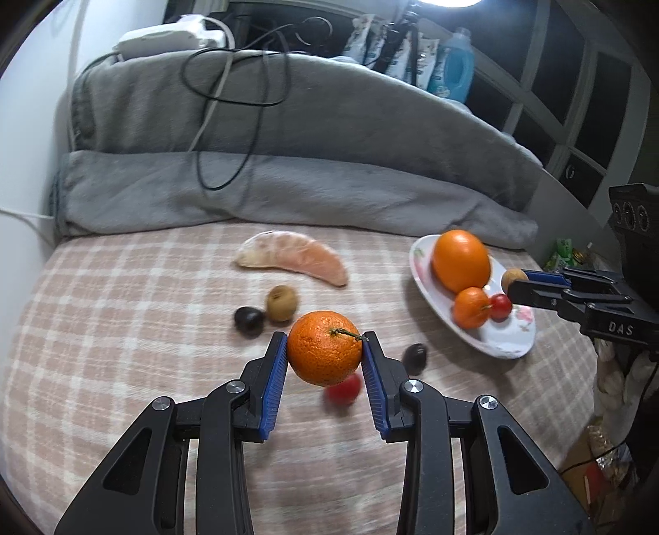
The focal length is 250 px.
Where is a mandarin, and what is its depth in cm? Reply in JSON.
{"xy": [323, 347], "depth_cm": 10.5}
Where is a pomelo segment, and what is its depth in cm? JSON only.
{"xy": [294, 257], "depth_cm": 24.1}
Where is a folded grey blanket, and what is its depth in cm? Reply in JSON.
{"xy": [288, 164], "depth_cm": 27.1}
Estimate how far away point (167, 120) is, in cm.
21.8
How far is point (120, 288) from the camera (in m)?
0.177
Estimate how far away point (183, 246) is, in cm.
23.3
